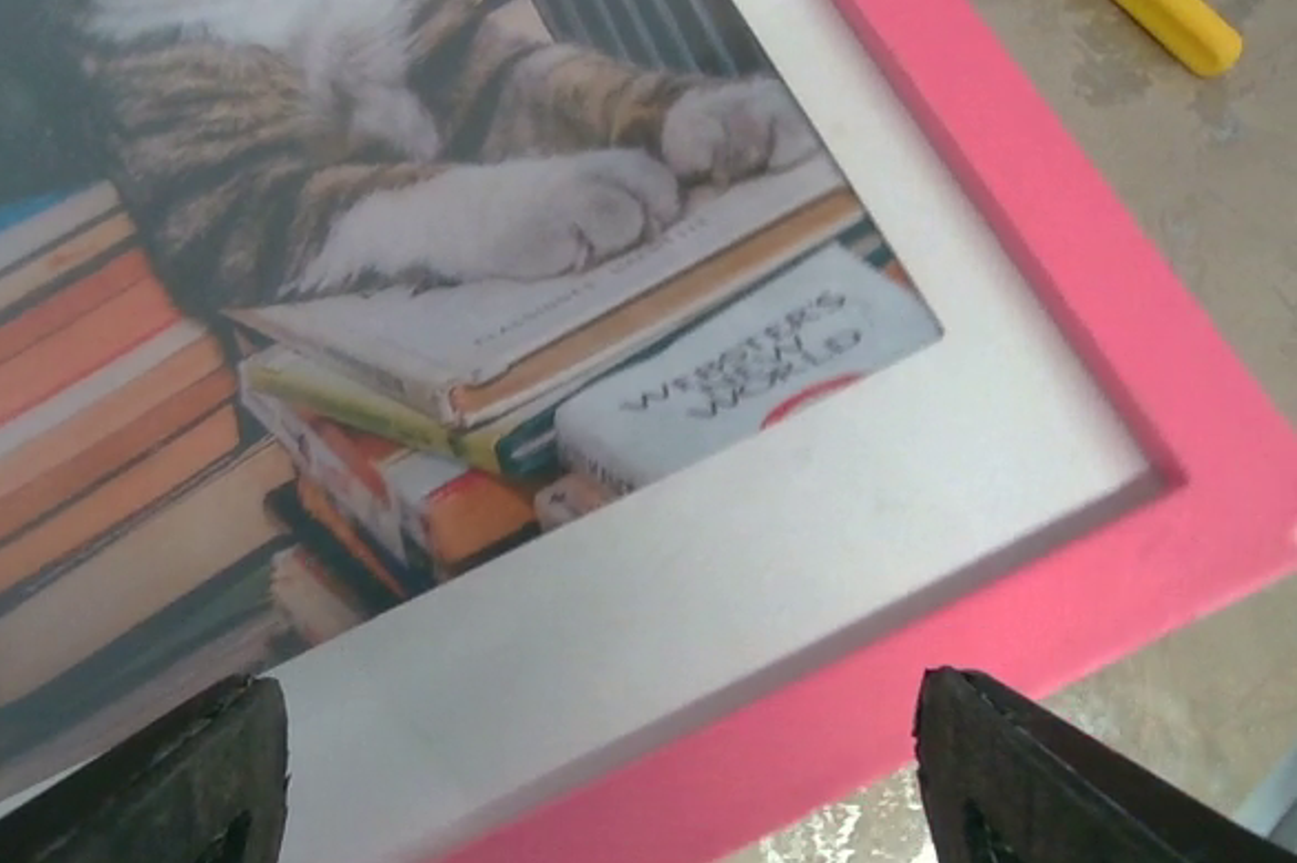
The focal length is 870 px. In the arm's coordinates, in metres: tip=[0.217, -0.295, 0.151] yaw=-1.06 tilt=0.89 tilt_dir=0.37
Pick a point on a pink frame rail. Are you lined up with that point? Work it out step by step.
Pink frame rail: pixel (1216, 538)
Going straight down, the gripper lands at: (546, 761)
Gap right in the picture: about 0.114 m
Gap up in the picture: about 0.034 m
Picture right, in the arm's axes = (cos(yaw), sin(yaw)) = (cos(-1.06), sin(-1.06)) = (0.489, -0.872)
Picture up, in the arm's axes = (-sin(yaw), cos(yaw)) = (0.872, 0.489)
Move = gap right * picture right + gap up * picture up = 0.114 * (0.489, -0.872) + 0.034 * (0.872, 0.489) = (0.085, -0.083) m
New position = tip + move = (0.217, -0.295) + (0.085, -0.083) = (0.302, -0.378) m
Distance to move = sqrt(0.085^2 + (-0.083)^2) = 0.119 m
Lined up (within 0.02 m)? 0.119 >= 0.02, so no
